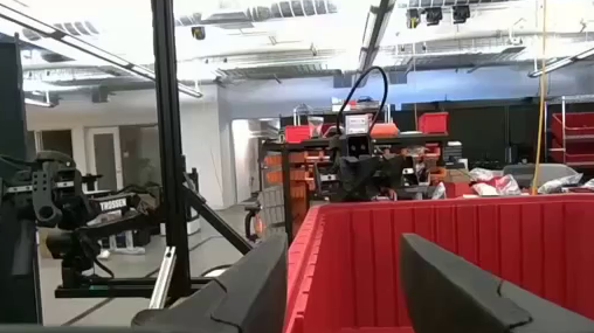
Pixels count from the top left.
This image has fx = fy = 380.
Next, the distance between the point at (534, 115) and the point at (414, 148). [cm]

Around 297.1 centimetres.

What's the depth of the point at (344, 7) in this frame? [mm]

Around 3713 millimetres.

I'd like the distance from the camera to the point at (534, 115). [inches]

Around 170.8 inches.

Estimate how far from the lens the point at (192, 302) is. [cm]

Around 6.5 centimetres.

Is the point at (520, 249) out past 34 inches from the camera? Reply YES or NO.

NO.

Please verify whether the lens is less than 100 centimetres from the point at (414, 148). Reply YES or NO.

NO.

